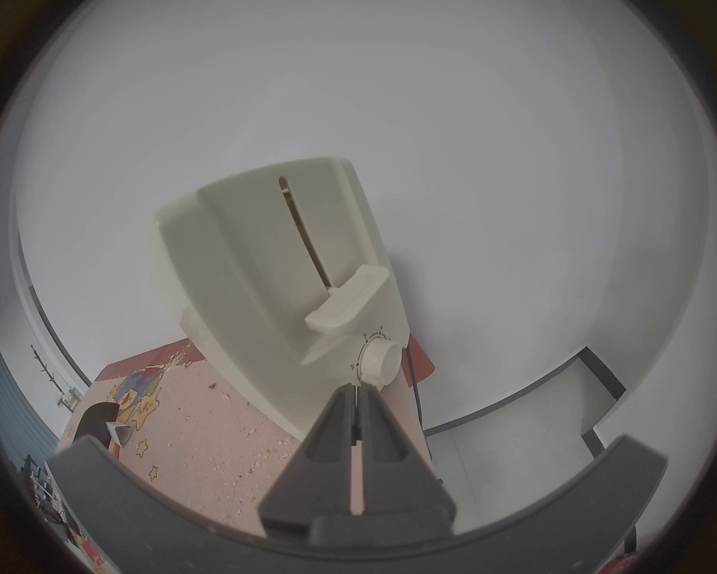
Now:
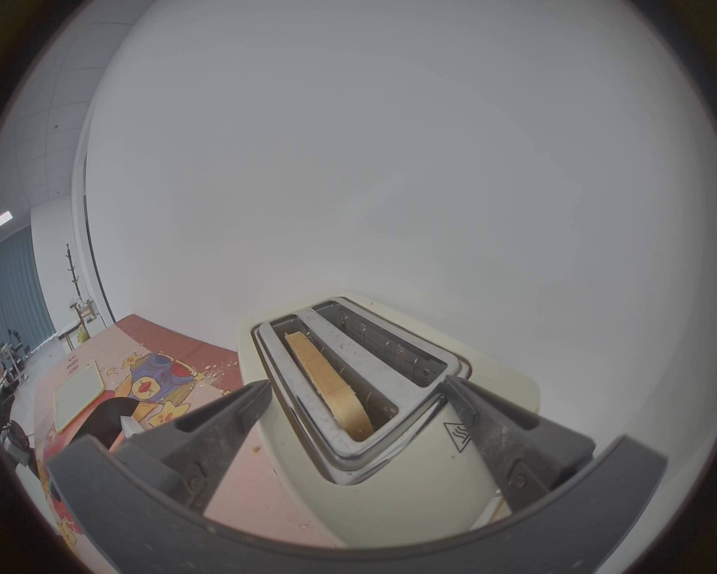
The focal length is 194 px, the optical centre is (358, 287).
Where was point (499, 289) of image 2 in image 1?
[359, 166]
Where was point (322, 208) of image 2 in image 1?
[209, 165]
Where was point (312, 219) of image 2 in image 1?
[205, 177]
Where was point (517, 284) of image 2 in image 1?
[374, 156]
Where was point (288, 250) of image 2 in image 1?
hidden
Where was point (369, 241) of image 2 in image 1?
hidden
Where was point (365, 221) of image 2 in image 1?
[240, 160]
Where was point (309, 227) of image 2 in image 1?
[205, 184]
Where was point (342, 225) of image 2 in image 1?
[226, 170]
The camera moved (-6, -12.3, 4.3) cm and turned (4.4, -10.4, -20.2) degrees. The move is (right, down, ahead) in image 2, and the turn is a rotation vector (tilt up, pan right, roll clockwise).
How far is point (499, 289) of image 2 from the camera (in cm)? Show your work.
In image 1: (359, 166)
Lens distortion: too large to triangulate
Estimated depth ≈ 18.3 cm
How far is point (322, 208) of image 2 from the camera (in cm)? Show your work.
In image 1: (209, 165)
Lens distortion: too large to triangulate
Estimated depth ≈ 20.5 cm
